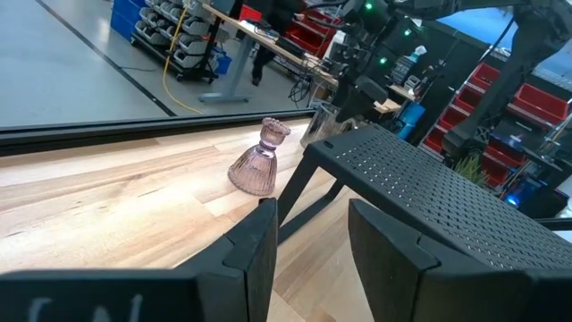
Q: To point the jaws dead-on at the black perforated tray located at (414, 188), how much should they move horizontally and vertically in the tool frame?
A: Right 0.100 metres; down 0.051 metres
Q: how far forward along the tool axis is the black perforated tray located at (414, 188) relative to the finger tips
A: 0.134 metres
